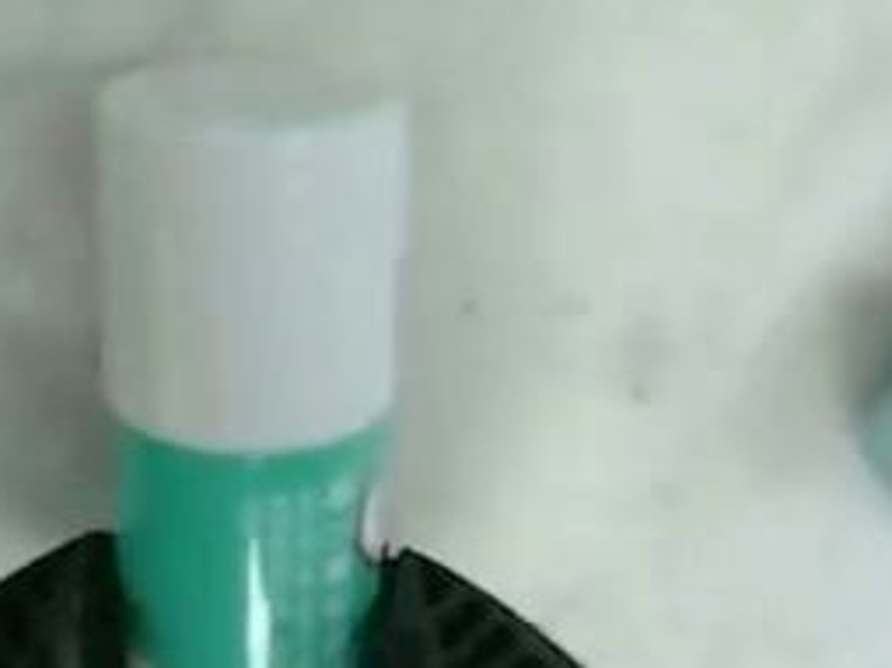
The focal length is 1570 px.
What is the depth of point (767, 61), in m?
0.128
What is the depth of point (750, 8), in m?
0.126
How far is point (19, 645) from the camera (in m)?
0.118
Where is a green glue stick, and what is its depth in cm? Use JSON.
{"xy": [253, 180], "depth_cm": 10.8}
